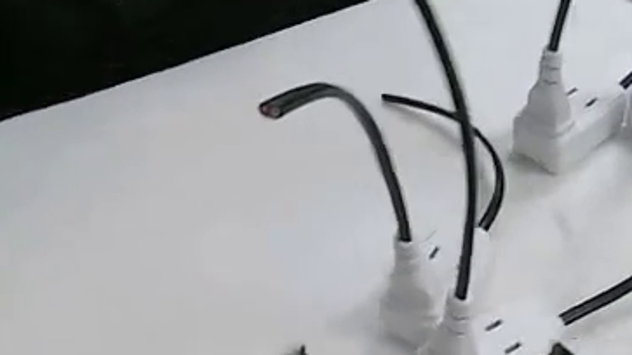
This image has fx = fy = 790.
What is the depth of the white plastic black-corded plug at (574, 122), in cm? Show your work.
True span ≈ 3.6 cm
Endpoints: (528, 97), (605, 140)
Span in the image = sqrt((605 - 528)^2 + (140 - 97)^2) = 88 px
Depth = focal length * true span / span in the image = 790 * 3.6 / 88 = 32.3 cm
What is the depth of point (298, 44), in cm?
37.3
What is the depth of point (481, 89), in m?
0.341
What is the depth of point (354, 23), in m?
0.377
